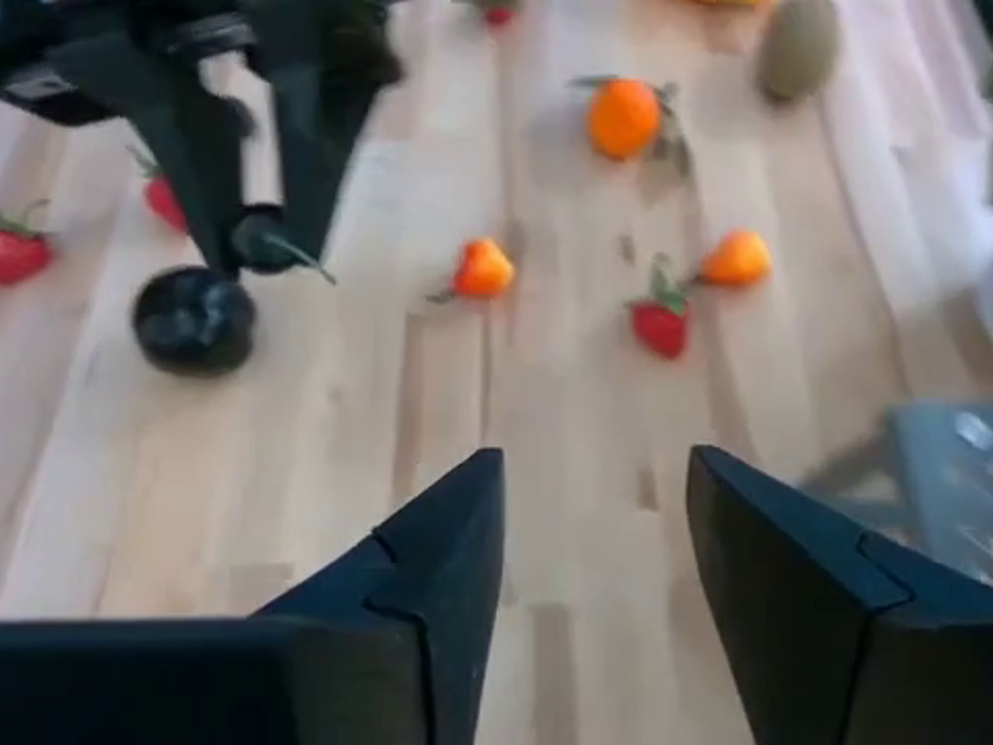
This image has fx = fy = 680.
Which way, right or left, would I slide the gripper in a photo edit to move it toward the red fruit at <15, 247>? Left.
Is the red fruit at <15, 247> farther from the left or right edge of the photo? Right.
